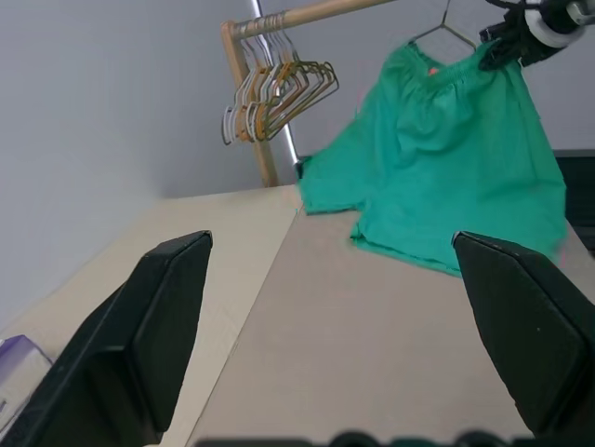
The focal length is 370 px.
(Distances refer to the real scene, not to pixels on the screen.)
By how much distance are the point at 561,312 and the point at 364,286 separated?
37.1 centimetres

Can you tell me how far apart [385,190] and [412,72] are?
0.174m

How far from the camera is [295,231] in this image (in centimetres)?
58.7

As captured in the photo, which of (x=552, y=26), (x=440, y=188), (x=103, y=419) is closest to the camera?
(x=103, y=419)

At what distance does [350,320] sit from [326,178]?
306 mm

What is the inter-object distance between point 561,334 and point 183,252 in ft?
0.245

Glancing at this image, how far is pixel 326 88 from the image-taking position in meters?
0.797

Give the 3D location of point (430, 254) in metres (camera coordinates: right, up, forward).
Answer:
(0.163, -0.036, 0.445)

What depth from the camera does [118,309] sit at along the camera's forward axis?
0.212 feet

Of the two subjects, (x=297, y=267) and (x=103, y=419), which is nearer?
(x=103, y=419)

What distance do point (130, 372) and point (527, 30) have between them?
0.502 meters

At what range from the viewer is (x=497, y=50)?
0.431 metres

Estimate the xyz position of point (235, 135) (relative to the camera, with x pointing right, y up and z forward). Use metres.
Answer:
(-0.108, 0.158, 0.644)

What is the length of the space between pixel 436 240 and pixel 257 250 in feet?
0.848

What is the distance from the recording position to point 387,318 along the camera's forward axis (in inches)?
14.79

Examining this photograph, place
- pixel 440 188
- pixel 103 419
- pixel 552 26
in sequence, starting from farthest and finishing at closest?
pixel 440 188
pixel 552 26
pixel 103 419

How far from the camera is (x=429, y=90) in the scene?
0.498 metres

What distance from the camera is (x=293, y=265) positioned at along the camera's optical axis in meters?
0.503

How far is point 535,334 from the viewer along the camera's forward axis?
0.070 meters

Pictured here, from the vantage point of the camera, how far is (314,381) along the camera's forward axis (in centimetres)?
33.2

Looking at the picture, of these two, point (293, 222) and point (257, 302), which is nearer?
point (257, 302)

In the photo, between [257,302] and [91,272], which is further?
[91,272]

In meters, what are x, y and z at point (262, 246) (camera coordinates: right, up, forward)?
(-0.054, -0.033, 0.569)
